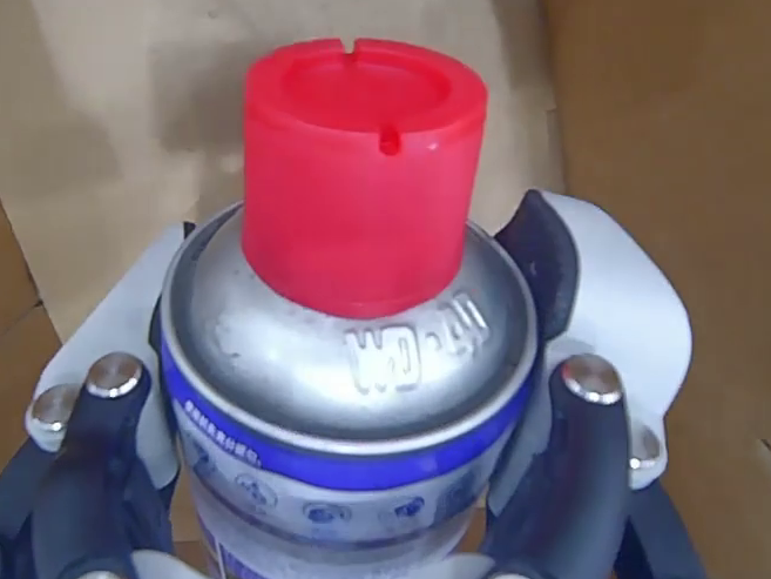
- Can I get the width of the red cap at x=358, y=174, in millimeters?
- About 30 mm.
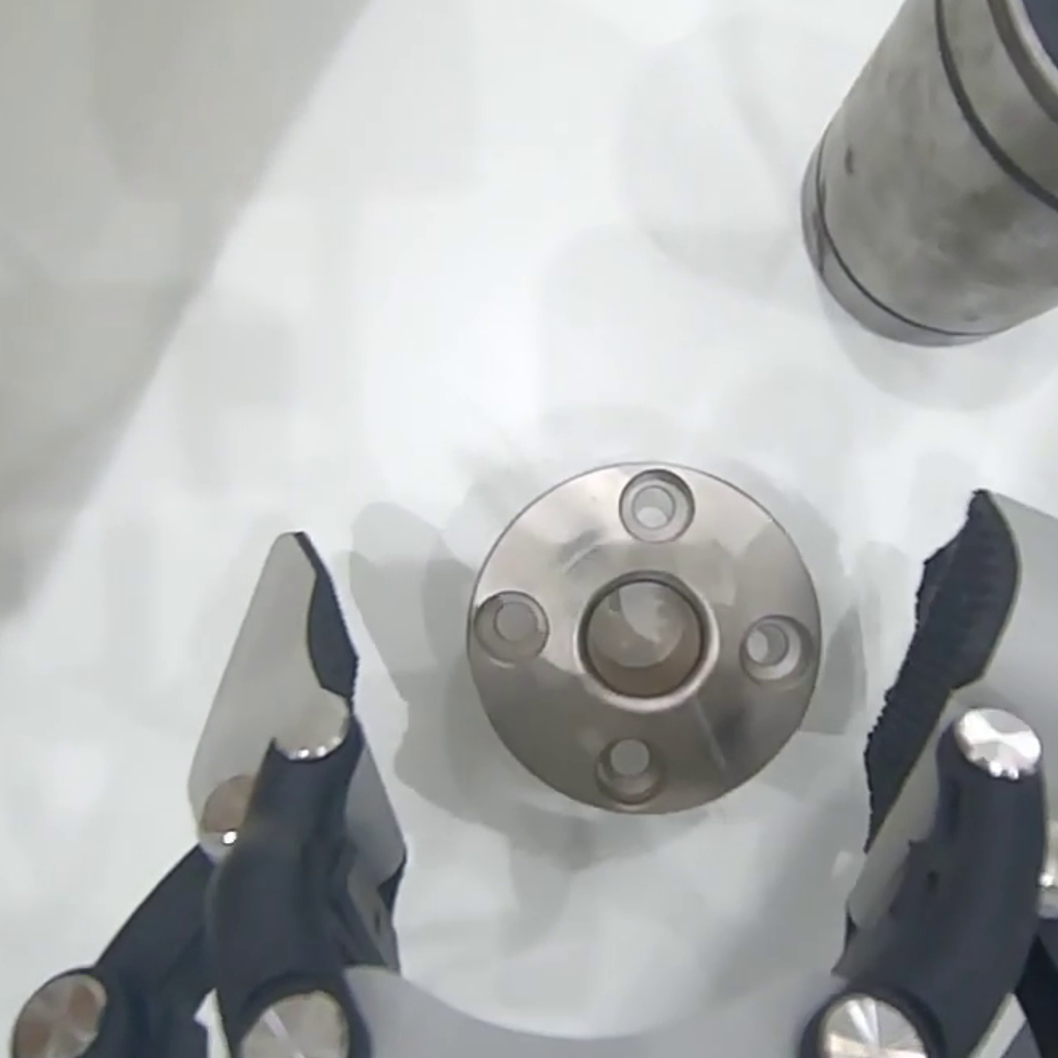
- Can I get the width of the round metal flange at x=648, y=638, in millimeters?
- About 52 mm.
